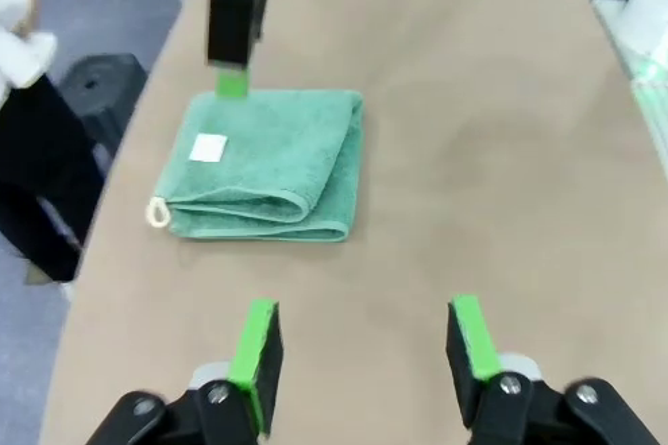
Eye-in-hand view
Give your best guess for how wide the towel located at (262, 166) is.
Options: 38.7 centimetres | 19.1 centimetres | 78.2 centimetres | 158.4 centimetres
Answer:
19.1 centimetres
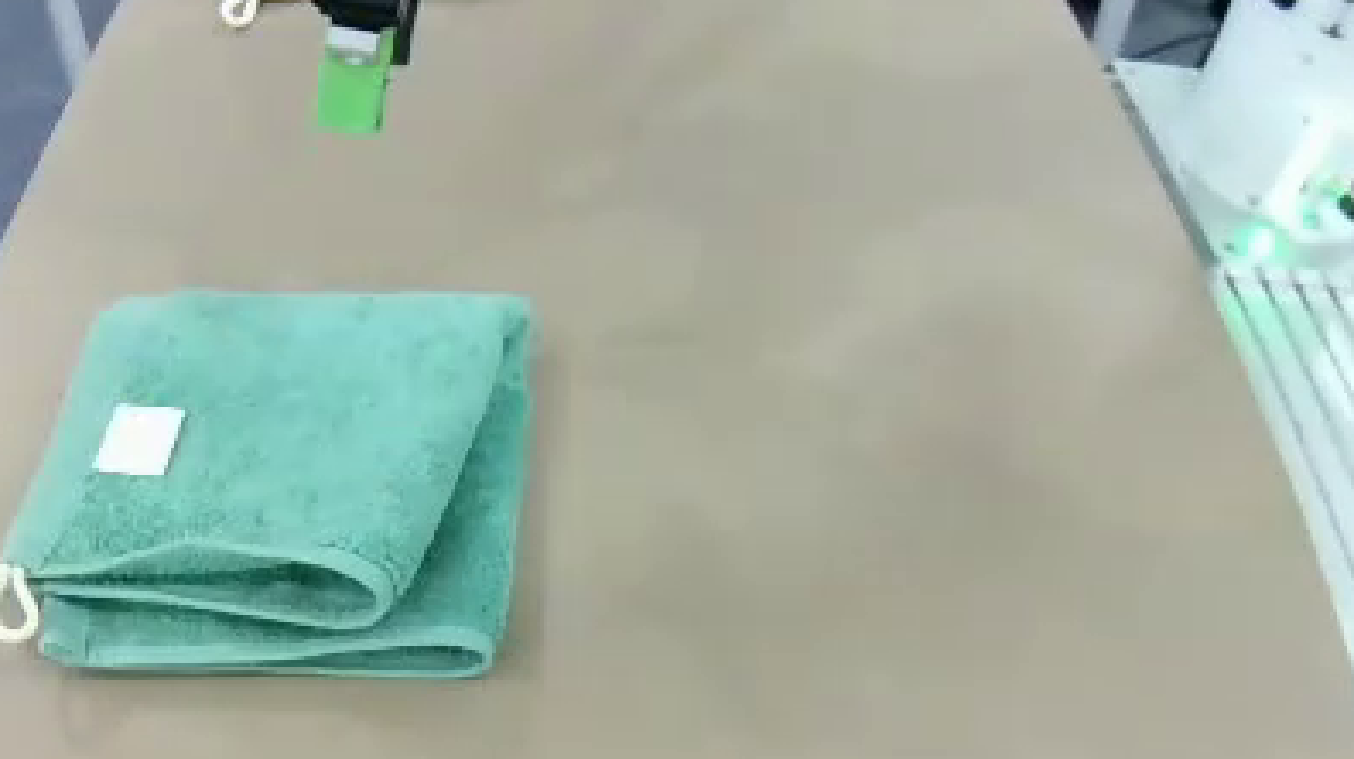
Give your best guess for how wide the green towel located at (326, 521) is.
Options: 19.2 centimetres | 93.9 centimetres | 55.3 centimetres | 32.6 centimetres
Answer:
19.2 centimetres
